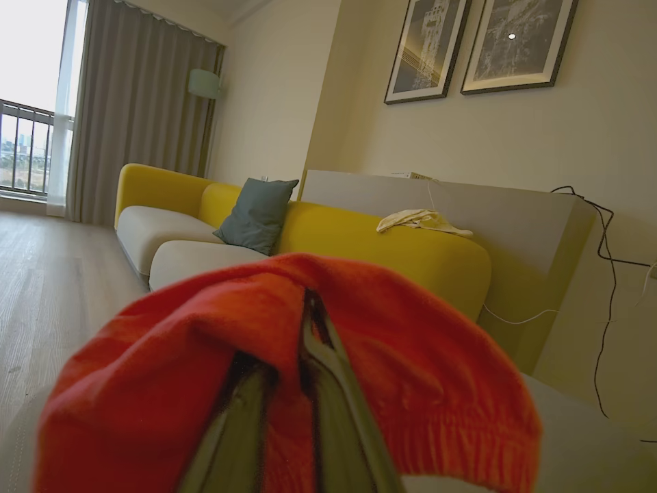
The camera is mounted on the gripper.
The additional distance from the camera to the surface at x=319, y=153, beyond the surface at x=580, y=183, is 0.96 m.
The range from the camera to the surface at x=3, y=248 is 1.76 m.
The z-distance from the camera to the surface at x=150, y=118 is 3.05 m.
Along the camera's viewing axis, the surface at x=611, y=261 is 1.16 m out.
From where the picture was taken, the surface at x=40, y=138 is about 2.67 m away.
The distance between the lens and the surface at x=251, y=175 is 2.70 m.
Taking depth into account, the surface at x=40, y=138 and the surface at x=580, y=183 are 3.73 m apart.
